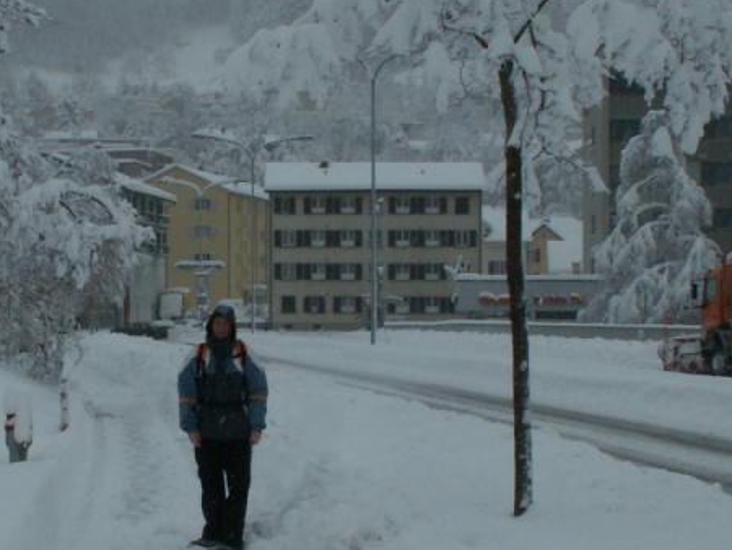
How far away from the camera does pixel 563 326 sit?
51812mm

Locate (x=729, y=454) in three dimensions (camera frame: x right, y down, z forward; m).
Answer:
(4.67, 2.36, 15.98)

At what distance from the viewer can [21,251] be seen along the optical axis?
24.0m

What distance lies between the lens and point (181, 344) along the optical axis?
51.6 meters

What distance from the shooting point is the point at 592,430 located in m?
18.6

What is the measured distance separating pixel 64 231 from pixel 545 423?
10572 millimetres

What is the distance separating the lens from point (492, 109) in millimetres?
9903

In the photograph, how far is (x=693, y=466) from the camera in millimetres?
14668

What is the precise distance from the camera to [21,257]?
24211 mm

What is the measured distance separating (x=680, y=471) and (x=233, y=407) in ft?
21.0

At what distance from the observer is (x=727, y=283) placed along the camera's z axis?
3169 cm

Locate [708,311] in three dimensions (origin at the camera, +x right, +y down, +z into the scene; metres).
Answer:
(8.97, 1.03, 32.82)

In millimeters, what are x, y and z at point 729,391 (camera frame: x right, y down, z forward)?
(6718, 2215, 23090)

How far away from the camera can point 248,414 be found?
32.9 feet
